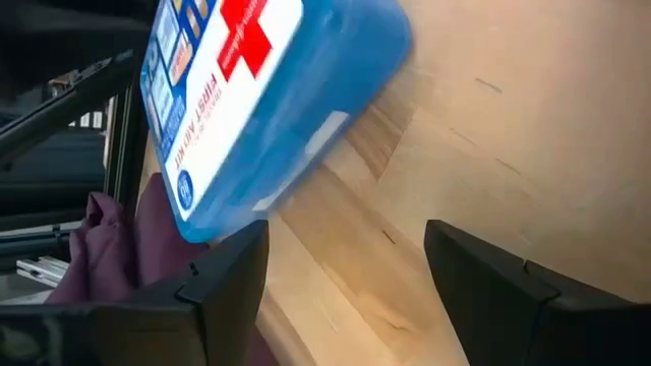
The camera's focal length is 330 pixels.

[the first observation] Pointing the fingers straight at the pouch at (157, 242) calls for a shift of 13.0 cm left and 6.6 cm down.
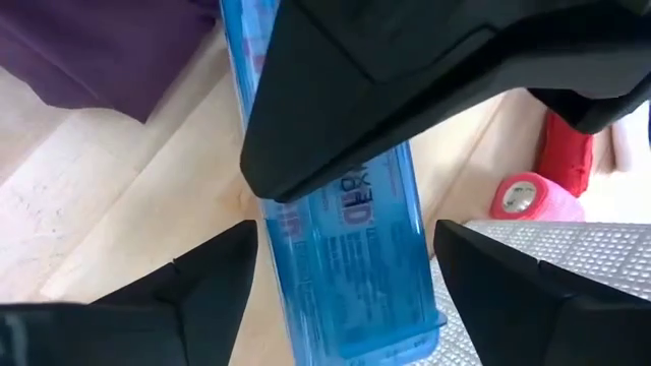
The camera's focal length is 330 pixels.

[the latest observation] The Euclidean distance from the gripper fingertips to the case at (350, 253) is 0.8 cm.
